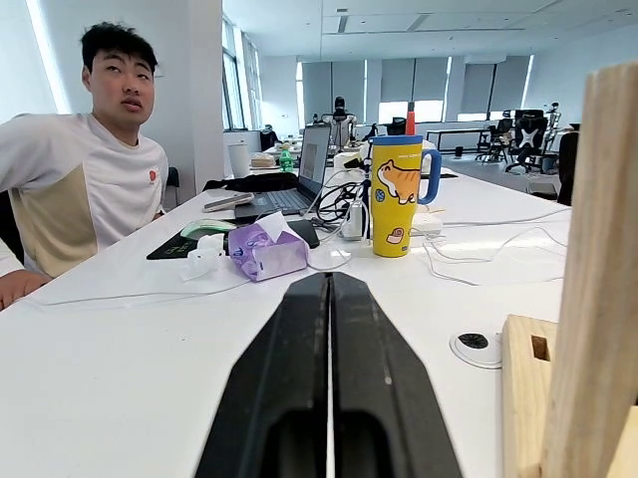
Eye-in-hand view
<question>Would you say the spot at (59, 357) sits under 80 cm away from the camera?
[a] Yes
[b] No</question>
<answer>[a]</answer>
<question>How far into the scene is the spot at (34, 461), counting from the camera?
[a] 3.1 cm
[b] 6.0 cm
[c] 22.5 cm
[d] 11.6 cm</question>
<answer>[c]</answer>
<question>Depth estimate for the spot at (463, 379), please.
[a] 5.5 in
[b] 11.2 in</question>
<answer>[b]</answer>
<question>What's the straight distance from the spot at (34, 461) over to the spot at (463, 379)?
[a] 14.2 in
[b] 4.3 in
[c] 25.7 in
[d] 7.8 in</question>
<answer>[a]</answer>
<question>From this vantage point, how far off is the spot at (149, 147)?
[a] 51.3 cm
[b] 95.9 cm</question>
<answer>[b]</answer>
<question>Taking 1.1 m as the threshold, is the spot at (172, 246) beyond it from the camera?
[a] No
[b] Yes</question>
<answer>[a]</answer>
